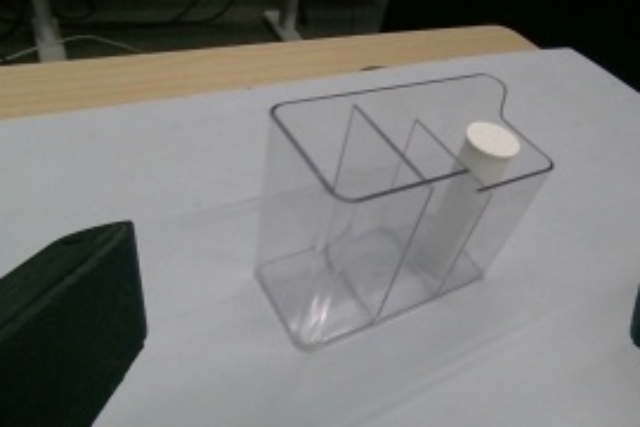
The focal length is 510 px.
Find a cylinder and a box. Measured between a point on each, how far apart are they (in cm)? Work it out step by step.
Cylinder: pixel (490, 152), depth ~ 23.4 cm
Box: pixel (327, 272), depth ~ 20.8 cm
Difference across the image ~ 9.0 cm
Depth difference = 23.4 - 20.8 = 2.6 cm
Distance = sqrt(difference across the image**2 + depth difference**2) = sqrt(9.0**2 + 2.6**2) = 9.4 cm
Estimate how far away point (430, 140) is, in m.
0.25
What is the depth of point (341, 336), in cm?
26.1
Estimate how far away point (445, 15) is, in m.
1.26
